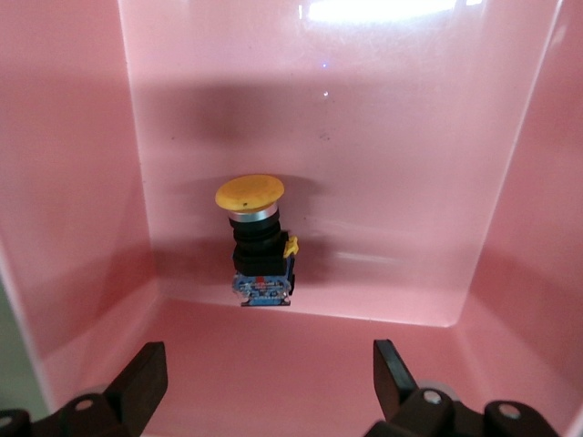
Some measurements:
Across and up/down, how far is the button @ x=259, y=238 from where the TCP is pointing? Give it in meters.
0.008 m to the left and 0.045 m up in the gripper's frame.
What is the full left/right, up/down, forward/back move of the jaws toward the bin @ x=74, y=181? Give it in meters.
0.095 m to the left, 0.077 m up and 0.016 m forward, relative to the hand.
How far should the end effector advance along its axis to be level with the button @ x=259, y=238? Give it in meters.
0.042 m.
